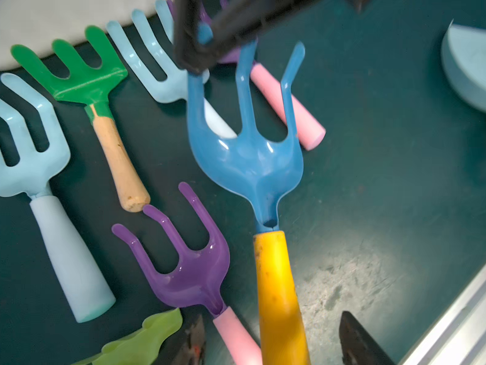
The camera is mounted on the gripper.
> hmm, the pale handle at (x=86, y=290)... left of my hand or right?
[A] right
[B] left
[B] left
> Suppose you drive the end effector forward by 80 mm. Would you still come up short of the pale handle at (x=86, y=290)?
[A] Yes
[B] No
[B] No
